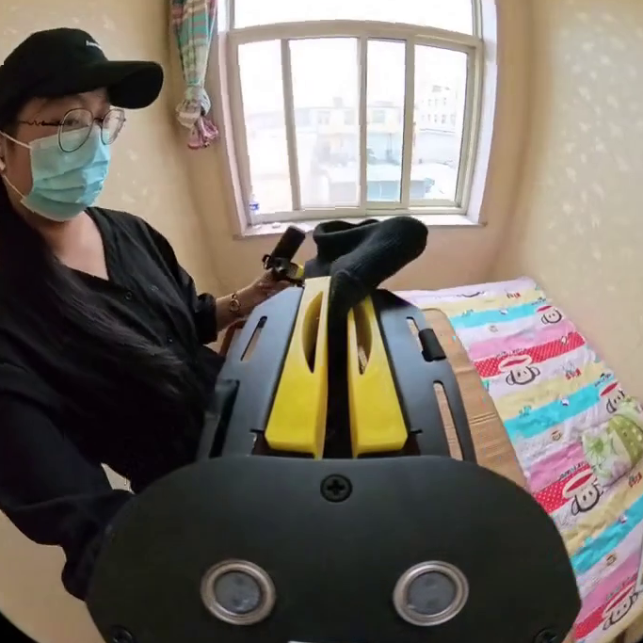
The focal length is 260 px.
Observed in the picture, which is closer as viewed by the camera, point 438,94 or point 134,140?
point 134,140

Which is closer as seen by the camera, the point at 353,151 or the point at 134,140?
the point at 134,140

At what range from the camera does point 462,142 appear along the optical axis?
5.193 ft

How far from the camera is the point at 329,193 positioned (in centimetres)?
190.4

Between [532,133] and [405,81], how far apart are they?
106.3 cm

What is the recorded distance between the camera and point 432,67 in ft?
4.029

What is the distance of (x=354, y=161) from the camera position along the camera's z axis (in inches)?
68.01

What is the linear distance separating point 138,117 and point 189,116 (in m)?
0.346

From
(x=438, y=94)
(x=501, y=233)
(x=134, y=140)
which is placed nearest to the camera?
(x=134, y=140)

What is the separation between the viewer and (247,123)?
1504mm

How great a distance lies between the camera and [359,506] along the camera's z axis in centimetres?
4.6

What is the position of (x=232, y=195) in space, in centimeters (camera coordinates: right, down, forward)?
(-66.2, -89.5, 169.5)

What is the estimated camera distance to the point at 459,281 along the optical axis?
220.1 centimetres

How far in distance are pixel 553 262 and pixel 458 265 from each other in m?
0.828

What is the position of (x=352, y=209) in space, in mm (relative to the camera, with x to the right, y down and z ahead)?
(248, -889, 1956)

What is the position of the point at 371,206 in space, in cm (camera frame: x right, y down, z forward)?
(40.7, -92.6, 196.9)

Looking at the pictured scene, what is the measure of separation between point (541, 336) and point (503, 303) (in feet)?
1.208

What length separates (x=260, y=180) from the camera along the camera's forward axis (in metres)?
1.796

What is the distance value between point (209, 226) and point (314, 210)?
33.63 inches

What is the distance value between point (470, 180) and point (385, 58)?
117.9cm

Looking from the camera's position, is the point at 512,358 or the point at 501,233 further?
the point at 501,233

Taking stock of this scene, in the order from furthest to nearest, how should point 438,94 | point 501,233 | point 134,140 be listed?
point 501,233, point 438,94, point 134,140

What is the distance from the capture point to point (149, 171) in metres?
1.198
